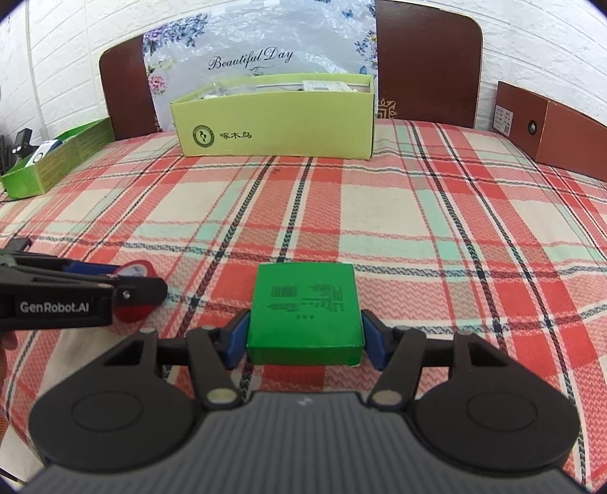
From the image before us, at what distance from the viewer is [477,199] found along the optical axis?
0.868ft

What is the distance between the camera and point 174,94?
0.497 m

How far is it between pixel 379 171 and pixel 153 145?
0.417 metres

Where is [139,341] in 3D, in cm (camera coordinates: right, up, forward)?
(-5.3, -3.1, 7.7)

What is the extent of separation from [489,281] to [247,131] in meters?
0.322

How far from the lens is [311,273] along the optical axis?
151 mm

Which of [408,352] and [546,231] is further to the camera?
[546,231]

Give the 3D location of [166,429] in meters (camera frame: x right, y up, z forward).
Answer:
(-0.027, -0.036, 0.042)

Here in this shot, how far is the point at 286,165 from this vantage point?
1.087ft

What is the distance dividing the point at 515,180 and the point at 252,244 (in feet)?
1.134

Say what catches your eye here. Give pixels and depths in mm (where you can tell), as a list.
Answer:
- long green tray [57,160]
- tape roll [135,268]
- open yellow-green cardboard box [277,129]: 331 mm
- brown box [550,129]
- flat green box [305,315]: 129 mm

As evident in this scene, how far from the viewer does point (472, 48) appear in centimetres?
36.0

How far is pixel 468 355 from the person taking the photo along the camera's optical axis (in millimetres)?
70

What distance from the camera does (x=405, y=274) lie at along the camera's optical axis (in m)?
0.191

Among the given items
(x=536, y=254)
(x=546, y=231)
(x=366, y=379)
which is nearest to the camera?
(x=366, y=379)

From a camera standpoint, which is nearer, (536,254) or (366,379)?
(366,379)

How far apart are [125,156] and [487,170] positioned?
60.9 cm

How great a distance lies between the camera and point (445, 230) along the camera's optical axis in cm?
22.7
